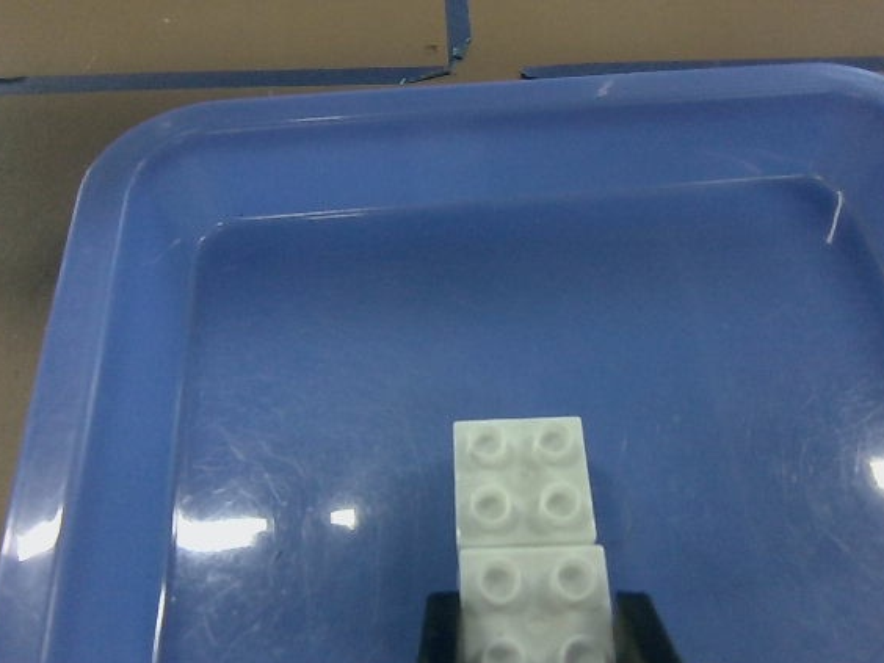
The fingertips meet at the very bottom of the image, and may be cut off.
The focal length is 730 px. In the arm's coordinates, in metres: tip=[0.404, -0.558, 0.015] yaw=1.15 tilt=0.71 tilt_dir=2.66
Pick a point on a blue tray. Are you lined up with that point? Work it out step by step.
Blue tray: at (121, 312)
Going straight down, the gripper lands at: (538, 638)
Offset right in the image ≈ -0.107 m
Offset up in the image ≈ 0.082 m
Image right, in the arm's axes = (cos(yaw), sin(yaw)) = (cos(1.15), sin(1.15)) = (0.408, 0.913)
Image up, in the arm's axes = (-sin(yaw), cos(yaw)) = (-0.913, 0.408)
Move = offset right * image right + offset up * image up = -0.107 * (0.408, 0.913) + 0.082 * (-0.913, 0.408) = (-0.119, -0.064) m
New position = tip + move = (0.404, -0.558) + (-0.119, -0.064) = (0.285, -0.622) m
Length of the move = sqrt((-0.119)^2 + (-0.064)^2) = 0.135 m
Lined up (within 0.02 m)? 0.135 >= 0.02, so no
